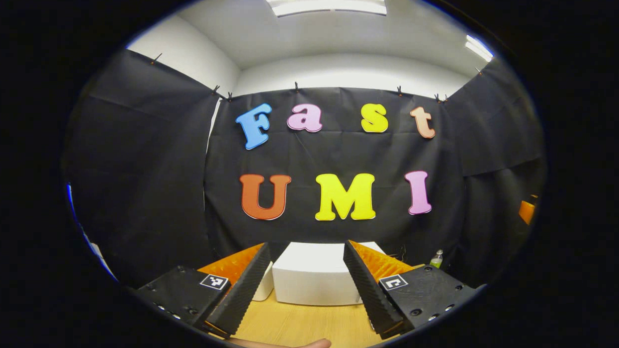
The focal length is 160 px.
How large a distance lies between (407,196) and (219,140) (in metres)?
1.301

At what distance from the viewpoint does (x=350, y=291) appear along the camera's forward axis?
1.262ft

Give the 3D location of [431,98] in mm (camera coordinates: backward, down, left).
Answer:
(-932, -763, -1075)

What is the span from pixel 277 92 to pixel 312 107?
333mm

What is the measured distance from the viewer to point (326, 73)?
1484 mm

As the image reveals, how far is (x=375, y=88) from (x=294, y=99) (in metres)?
0.658

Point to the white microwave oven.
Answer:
[314,274]

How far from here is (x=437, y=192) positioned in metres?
0.789

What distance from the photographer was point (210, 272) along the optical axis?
2.92 inches

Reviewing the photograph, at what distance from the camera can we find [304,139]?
0.976 m

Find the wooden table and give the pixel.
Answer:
[301,324]

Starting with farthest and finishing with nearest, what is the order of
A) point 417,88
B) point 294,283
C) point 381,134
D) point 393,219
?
point 417,88
point 381,134
point 393,219
point 294,283

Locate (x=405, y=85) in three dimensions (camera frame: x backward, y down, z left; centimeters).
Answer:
(-109.1, -96.5, -92.1)

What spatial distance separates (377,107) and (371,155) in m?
0.425

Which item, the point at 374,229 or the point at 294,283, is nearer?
the point at 294,283

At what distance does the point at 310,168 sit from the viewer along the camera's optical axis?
0.935 m

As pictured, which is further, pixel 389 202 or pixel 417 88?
pixel 417 88

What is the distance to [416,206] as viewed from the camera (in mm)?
796

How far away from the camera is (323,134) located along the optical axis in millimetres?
972
